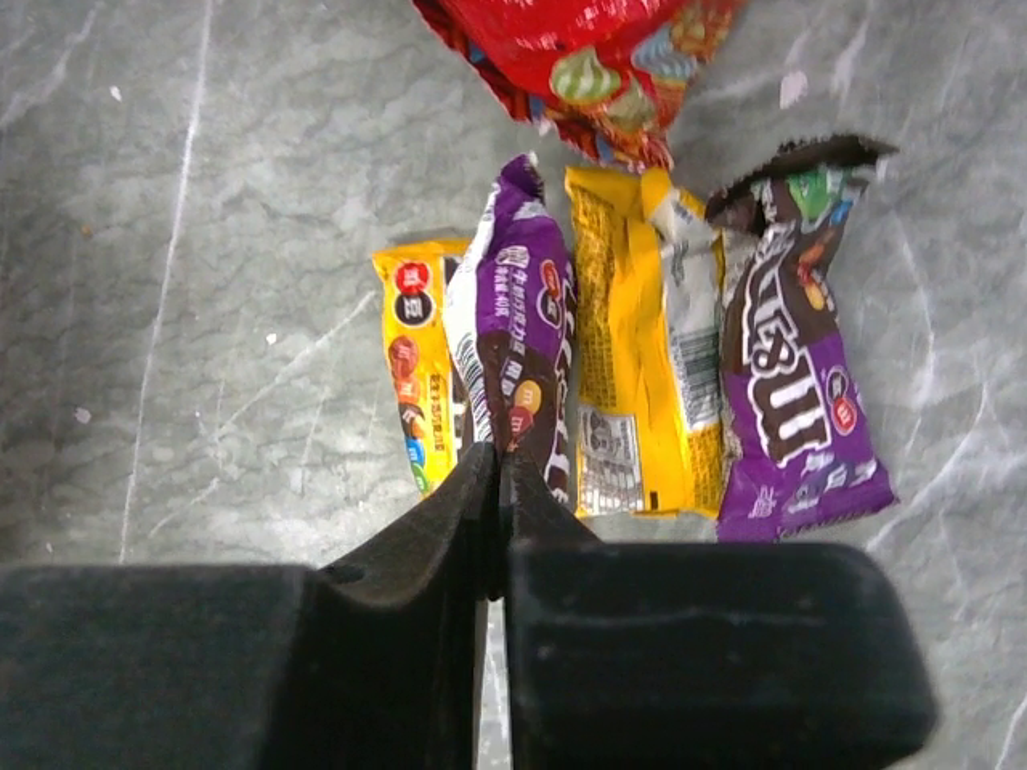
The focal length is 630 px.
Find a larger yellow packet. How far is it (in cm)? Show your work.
Position in the image: (647, 252)
Opposite edges: (642, 177), (655, 514)
Size in the image = sqrt((655 - 642)^2 + (514 - 177)^2) = 337 px
Real size ≈ 10.8 cm
Depth = focal length * real size / size in the image = 630 * 10.8 / 337 = 20.2 cm
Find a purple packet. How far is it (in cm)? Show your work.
Position in the image: (807, 469)
Opposite edges: (800, 143), (800, 530)
Size in the image = 530 - 143 = 387 px
Real size ≈ 11.3 cm
Depth = focal length * real size / size in the image = 630 * 11.3 / 387 = 18.4 cm
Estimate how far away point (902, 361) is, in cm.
20.6
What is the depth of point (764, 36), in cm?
19.5
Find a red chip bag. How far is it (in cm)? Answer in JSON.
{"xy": [600, 71], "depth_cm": 16.6}
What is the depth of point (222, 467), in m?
0.258
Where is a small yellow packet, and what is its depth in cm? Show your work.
Position in the image: (414, 271)
Opposite edges: (414, 478), (421, 242)
Size in the image = sqrt((421 - 414)^2 + (478 - 242)^2) = 236 px
Real size ≈ 8.0 cm
Depth = focal length * real size / size in the image = 630 * 8.0 / 236 = 21.4 cm
